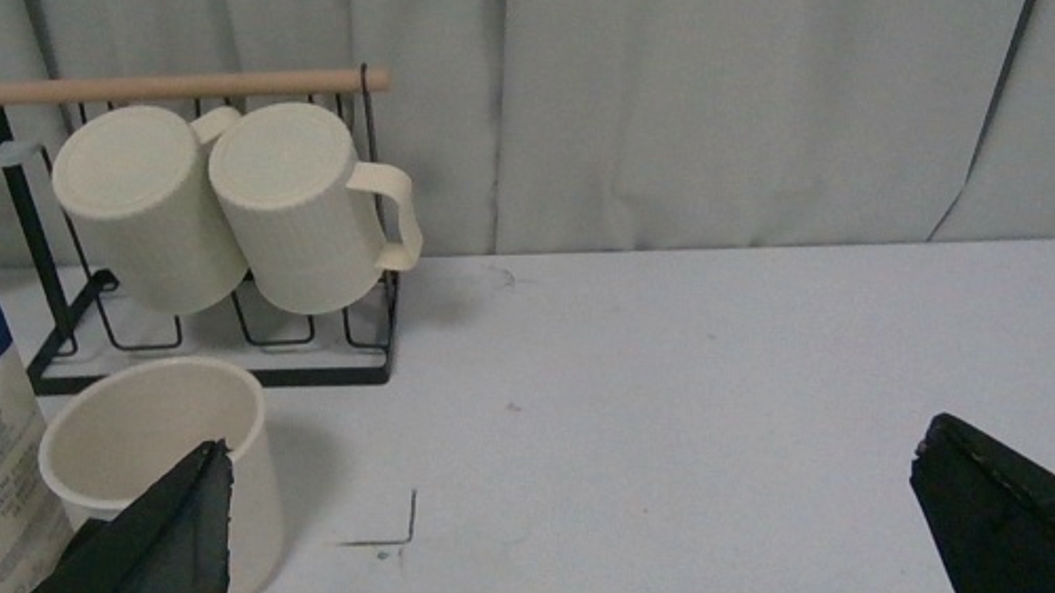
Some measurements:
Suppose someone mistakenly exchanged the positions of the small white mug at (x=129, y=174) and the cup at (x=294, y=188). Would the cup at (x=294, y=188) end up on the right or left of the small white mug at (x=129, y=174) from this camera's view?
Left
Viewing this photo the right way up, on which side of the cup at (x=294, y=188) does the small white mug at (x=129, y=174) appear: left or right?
Left
